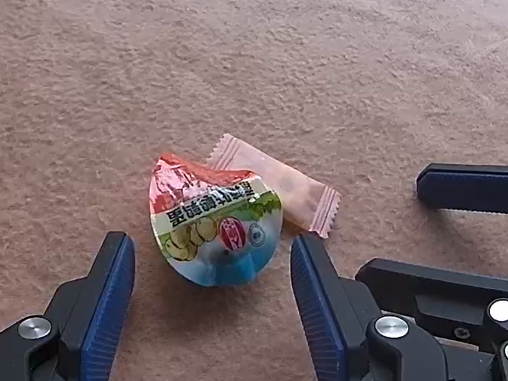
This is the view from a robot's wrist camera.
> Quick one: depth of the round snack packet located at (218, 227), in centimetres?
12.3
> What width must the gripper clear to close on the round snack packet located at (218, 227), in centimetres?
4.0
